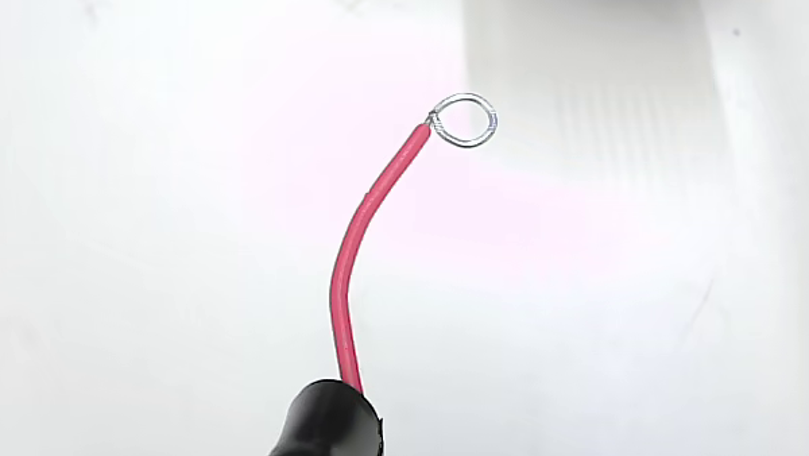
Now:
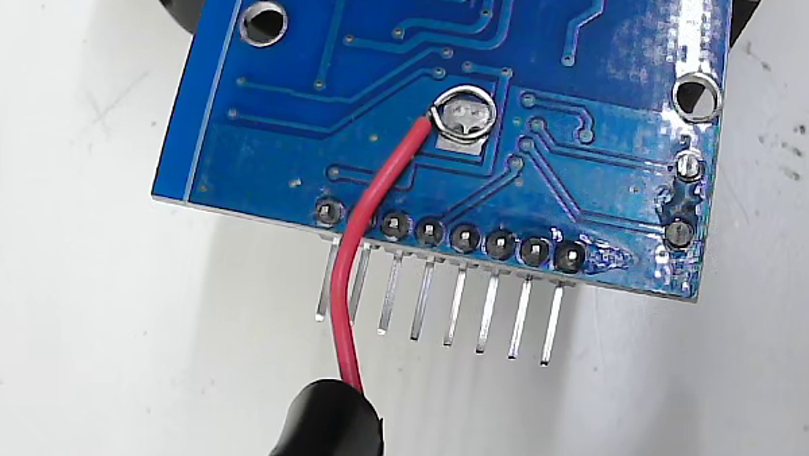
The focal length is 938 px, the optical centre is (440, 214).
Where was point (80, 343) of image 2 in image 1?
[352, 148]
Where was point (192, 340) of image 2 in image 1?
[451, 126]
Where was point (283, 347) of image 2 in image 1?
[523, 117]
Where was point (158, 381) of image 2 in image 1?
[428, 158]
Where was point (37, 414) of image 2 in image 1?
[317, 210]
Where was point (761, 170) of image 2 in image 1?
out of view
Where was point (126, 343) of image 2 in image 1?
[394, 139]
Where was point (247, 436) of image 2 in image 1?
[510, 180]
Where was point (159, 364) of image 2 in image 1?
[427, 147]
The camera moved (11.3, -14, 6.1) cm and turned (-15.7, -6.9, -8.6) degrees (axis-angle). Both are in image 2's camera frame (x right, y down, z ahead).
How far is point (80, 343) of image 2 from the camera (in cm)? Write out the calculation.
In image 1: (352, 148)
Lens distortion: too large to triangulate
Depth by eye: about 22.9 cm
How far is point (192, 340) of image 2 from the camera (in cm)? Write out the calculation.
In image 1: (451, 126)
Lens distortion: too large to triangulate
Depth by eye: about 22.6 cm
